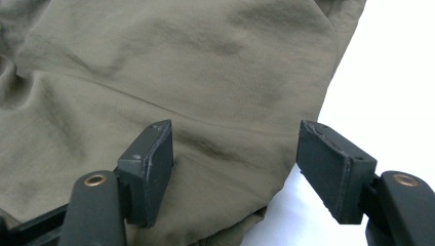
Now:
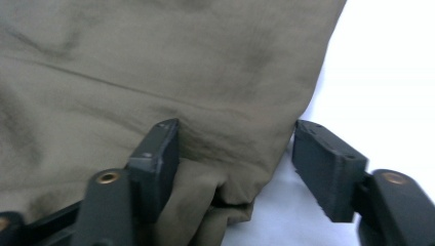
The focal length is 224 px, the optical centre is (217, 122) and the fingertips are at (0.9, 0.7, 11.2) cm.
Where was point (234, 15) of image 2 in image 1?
[256, 62]
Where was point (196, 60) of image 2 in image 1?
[222, 93]
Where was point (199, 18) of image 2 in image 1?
[228, 61]
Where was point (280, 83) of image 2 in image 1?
[288, 116]
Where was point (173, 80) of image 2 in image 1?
[202, 106]
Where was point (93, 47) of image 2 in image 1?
[135, 72]
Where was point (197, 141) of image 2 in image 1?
[218, 154]
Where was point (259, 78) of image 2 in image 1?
[270, 111]
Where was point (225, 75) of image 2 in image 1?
[244, 107]
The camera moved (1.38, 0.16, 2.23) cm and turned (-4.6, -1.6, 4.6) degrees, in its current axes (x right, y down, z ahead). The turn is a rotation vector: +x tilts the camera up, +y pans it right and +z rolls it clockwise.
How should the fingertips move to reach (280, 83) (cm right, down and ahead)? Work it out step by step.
In image 1: (288, 116)
Lens distortion: small
Without the rotation = (288, 116) rotated by (4.6, 1.6, -4.6) degrees = (294, 92)
Parallax in x = 294 - 280 = 14 px
Pixels from centre = 294 - 217 = 77 px
Depth = (focal length * move right - pixels from centre * move ahead) / parallax = (224 * 1.38 - 77 * 2.23) / 14 = (309.12 - 171.71) / 14 = 137.41 / 14 = 9.8 cm
Right of the camera = (x - centre x) * depth / focal length = (280 - 217) * 9.8 / 224 = 2.8 cm
Down from the camera = (y - centre y) * depth / focal length = (83 - 122) * 9.8 / 224 = -1.7 cm
Offset = (right, down, depth) - fingertips = (2.8, -1.7, 9.8) - (0.9, 0.7, 11.2) = (1.9, -2.4, -1.4) cm
Between the fingers? no
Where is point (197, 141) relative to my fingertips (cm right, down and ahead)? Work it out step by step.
In image 1: (218, 154)
Lens distortion: small
Without the rotation = (218, 154) rotated by (4.6, 1.6, -4.6) degrees = (226, 135)
Parallax in x = 226 - 197 = 29 px
Pixels from centre = 226 - 217 = 9 px
Depth = (focal length * move right - pixels from centre * move ahead) / parallax = (224 * 1.38 - 9 * 2.23) / 29 = (309.12 - 20.07) / 29 = 289.05 / 29 = 10.0 cm
Right of the camera = (x - centre x) * depth / focal length = (197 - 217) * 10.0 / 224 = -0.9 cm
Down from the camera = (y - centre y) * depth / focal length = (141 - 122) * 10.0 / 224 = 0.8 cm
Offset = (right, down, depth) - fingertips = (-0.9, 0.8, 10.0) - (0.9, 0.7, 11.2) = (-1.8, 0.1, -1.2) cm
Between the fingers? yes
